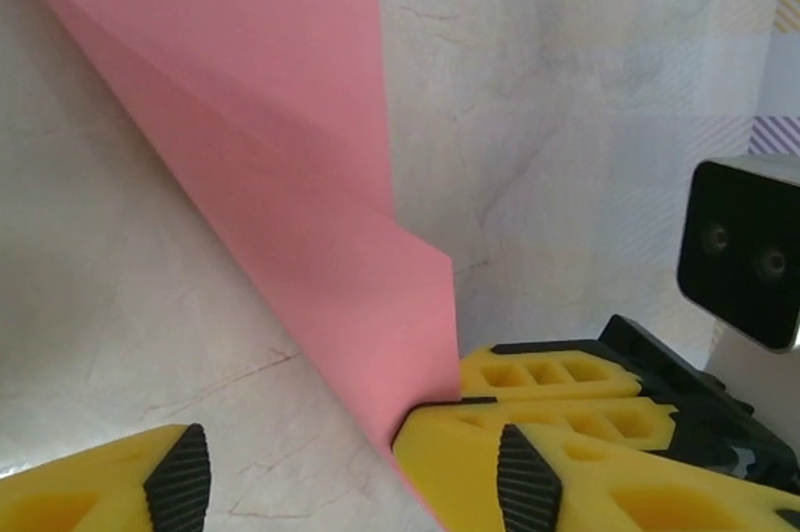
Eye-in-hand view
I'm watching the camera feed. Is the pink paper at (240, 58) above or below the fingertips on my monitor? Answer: In the image, the pink paper at (240, 58) is above the fingertips.
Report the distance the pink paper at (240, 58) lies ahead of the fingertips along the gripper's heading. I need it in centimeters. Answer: The pink paper at (240, 58): 5.8 centimeters.
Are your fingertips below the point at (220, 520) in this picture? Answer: No.
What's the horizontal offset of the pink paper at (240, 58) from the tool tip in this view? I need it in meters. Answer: Should be 0.023 meters to the left.
